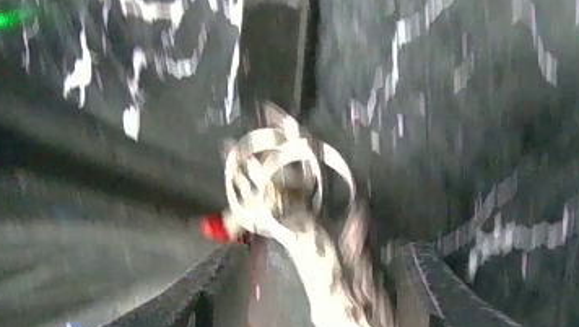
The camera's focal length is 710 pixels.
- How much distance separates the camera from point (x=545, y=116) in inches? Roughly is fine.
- 5 in
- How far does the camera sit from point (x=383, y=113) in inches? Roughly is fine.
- 6 in
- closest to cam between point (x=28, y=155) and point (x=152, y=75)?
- point (x=28, y=155)
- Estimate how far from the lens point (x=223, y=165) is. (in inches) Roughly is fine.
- 8 in
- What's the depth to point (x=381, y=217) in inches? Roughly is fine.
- 6 in
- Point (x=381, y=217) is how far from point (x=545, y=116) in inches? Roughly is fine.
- 2 in
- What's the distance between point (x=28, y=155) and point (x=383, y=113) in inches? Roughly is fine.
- 3 in
